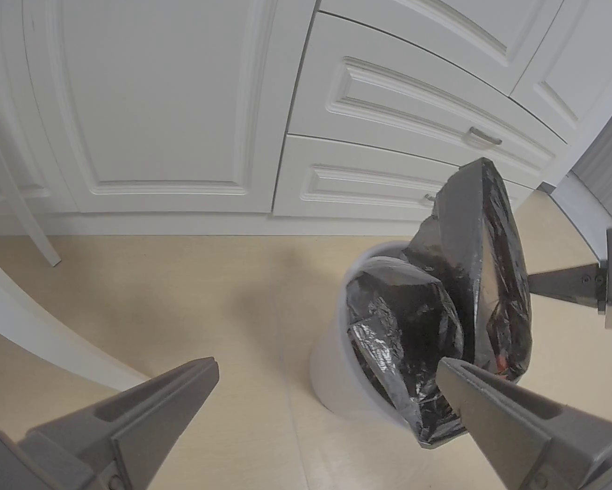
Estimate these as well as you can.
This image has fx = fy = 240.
Tell me the distance from the viewpoint to the surface at (306,68). Use a full sentence.

From where the picture was taken, the surface at (306,68) is about 11.2 inches away.

Which is nearer in depth, the surface at (549,263) or the surface at (259,136)? Use a full sentence.

Between the surface at (549,263) and the surface at (259,136), the one closer to the camera is the surface at (259,136).

I need to know which of the surface at (382,217) and the surface at (298,143) is farther from the camera. Use a full sentence.

Of the two, the surface at (382,217) and the surface at (298,143), the farther is the surface at (382,217).

How far is the surface at (213,77) from me, looking through this camera? Use a full sentence.

Along the camera's viewing axis, the surface at (213,77) is 10.8 inches out.

Can you tell if the surface at (504,148) is more than 8 inches away from the camera? Answer yes or no.

yes

